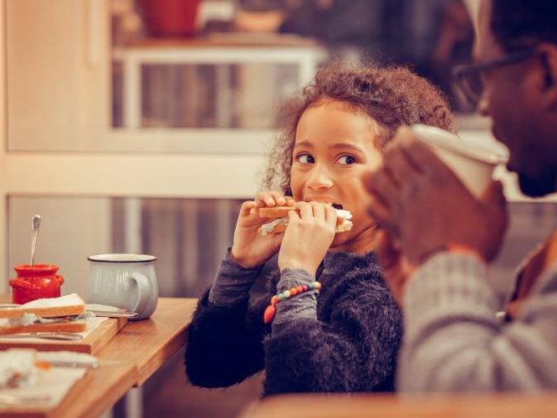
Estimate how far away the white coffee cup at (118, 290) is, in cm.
185.8
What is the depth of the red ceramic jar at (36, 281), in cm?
185.6
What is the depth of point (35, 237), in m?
1.900
